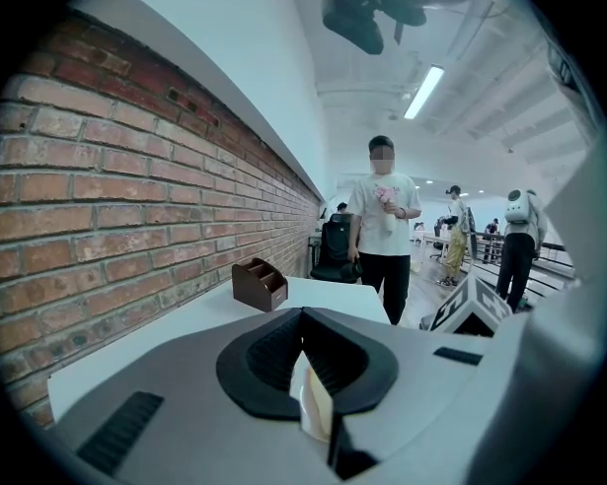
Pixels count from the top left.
closer to viewer pixel [231, 152] vs pixel [221, 302]	pixel [221, 302]
far object pixel [256, 111] vs pixel [345, 169]	pixel [345, 169]
nearest pick (pixel [281, 271], pixel [322, 142])	pixel [281, 271]
pixel [297, 201] camera range	147.7 centimeters
line length pixel [322, 142] to pixel [345, 169]	131.8 centimeters
pixel [256, 111] to pixel [281, 271] straight line	105.2 centimeters
